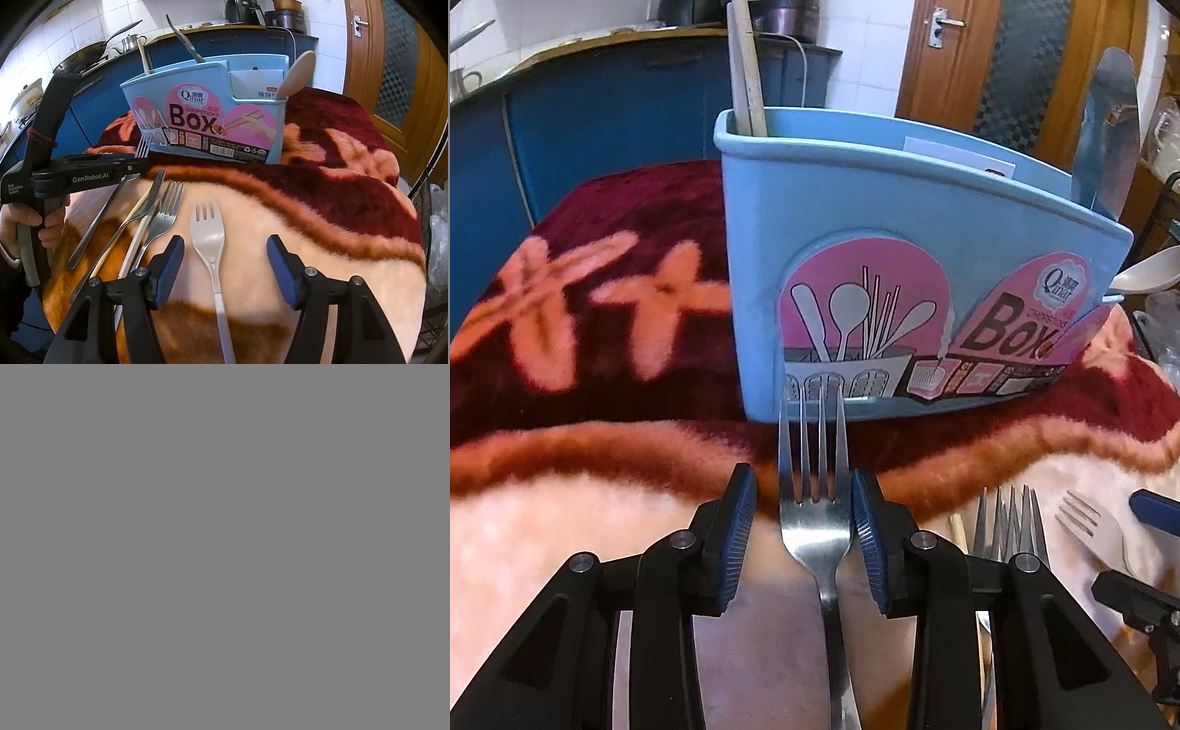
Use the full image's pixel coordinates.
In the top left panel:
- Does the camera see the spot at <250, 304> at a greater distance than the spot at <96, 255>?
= Nope
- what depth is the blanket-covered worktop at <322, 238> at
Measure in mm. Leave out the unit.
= 115
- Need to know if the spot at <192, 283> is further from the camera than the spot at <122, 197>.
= Nope
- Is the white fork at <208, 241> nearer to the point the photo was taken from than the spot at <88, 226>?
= Yep
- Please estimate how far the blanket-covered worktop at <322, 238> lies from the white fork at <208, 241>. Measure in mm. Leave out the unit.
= 88
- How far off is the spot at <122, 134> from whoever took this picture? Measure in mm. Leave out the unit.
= 290
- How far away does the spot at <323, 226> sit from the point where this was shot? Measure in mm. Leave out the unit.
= 120
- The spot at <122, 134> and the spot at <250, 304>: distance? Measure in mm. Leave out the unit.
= 356
